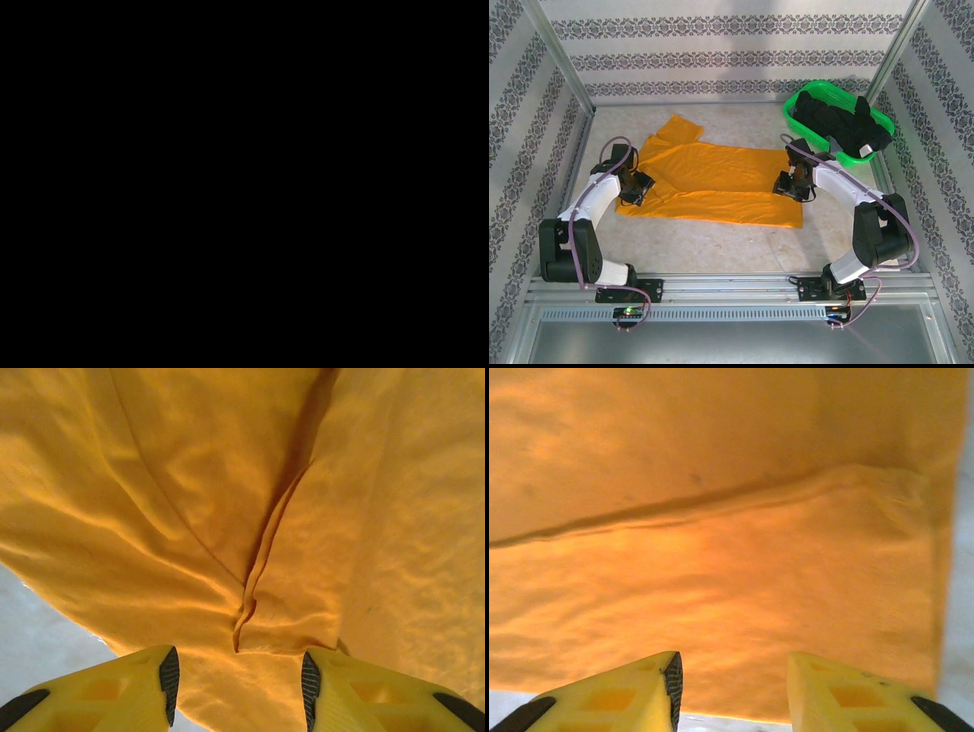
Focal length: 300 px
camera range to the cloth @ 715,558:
15.1cm
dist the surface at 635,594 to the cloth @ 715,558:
5.6cm
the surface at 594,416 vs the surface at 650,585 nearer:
The surface at 594,416
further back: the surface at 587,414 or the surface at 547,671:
The surface at 547,671
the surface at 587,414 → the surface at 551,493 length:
5.0cm
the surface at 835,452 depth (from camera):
12.0cm
